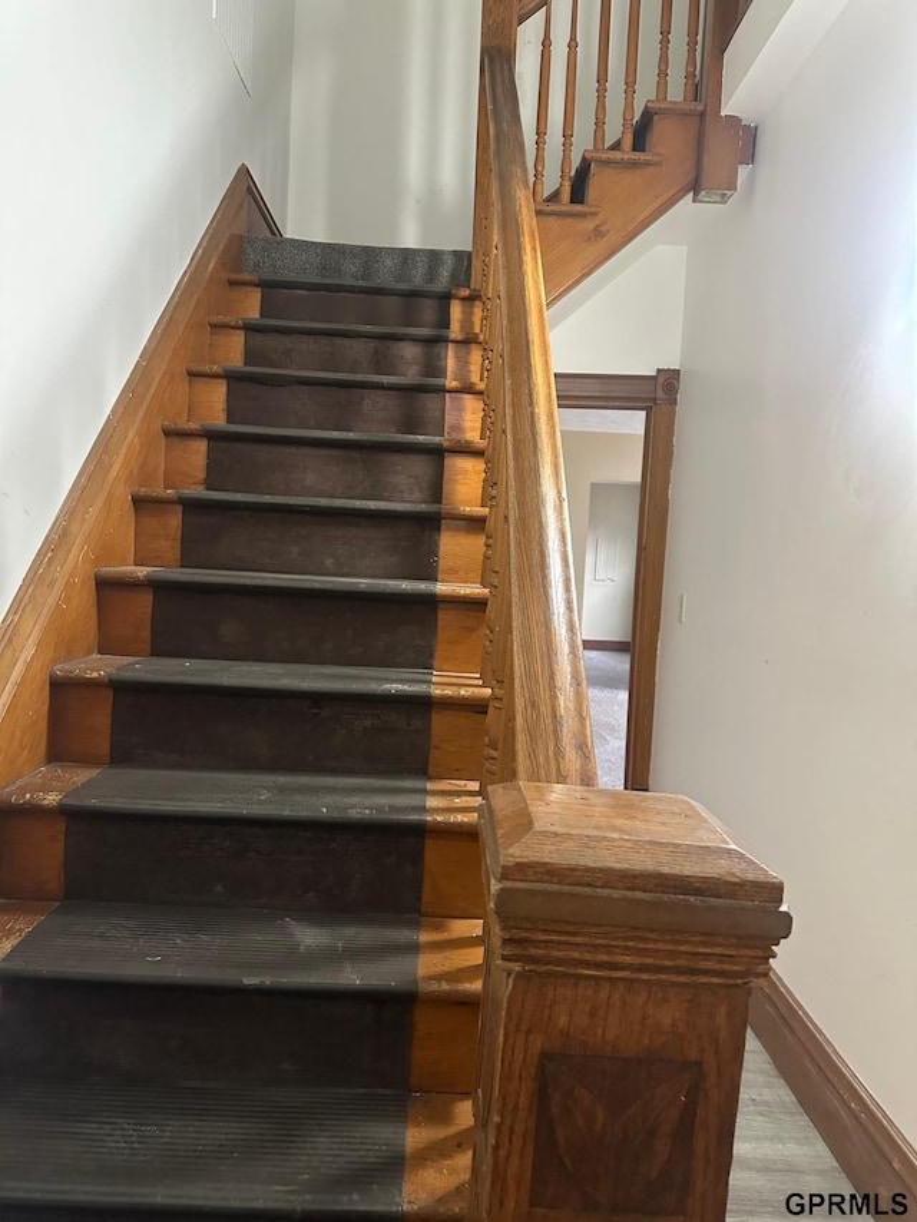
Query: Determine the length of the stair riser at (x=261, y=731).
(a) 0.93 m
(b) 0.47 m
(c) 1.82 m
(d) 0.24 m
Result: a
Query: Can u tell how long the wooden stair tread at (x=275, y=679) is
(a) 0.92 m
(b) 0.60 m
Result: a
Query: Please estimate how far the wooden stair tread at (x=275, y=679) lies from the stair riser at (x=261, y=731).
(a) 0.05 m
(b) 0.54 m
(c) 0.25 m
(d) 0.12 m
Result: d
